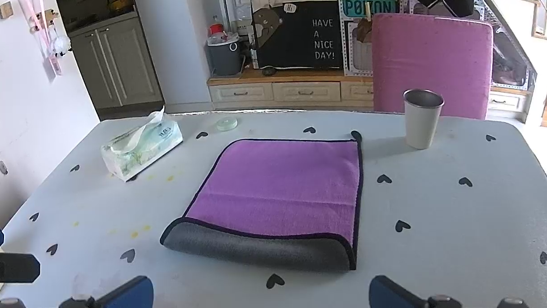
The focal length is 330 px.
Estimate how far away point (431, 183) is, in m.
0.547
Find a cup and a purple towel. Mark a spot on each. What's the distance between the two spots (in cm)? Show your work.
Cup: pixel (422, 106), depth ≈ 60.7 cm
Purple towel: pixel (280, 191), depth ≈ 58.8 cm
Difference in the image plane ≈ 34.0 cm
Depth difference = 60.7 - 58.8 = 1.9 cm
Total distance = sqrt(difference in the image plane^2 + depth difference^2) = sqrt(34.0^2 + 1.9^2) = 34.1 cm
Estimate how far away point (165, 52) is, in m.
2.320
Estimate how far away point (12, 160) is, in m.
1.007
